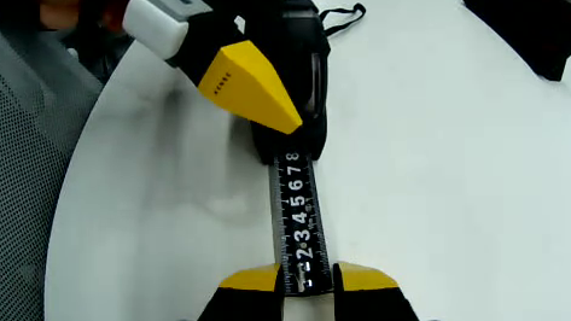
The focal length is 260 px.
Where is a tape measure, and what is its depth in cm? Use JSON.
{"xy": [299, 240], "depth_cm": 11.8}
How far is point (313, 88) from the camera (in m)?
0.126
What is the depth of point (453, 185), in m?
0.152
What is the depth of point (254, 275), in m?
0.089
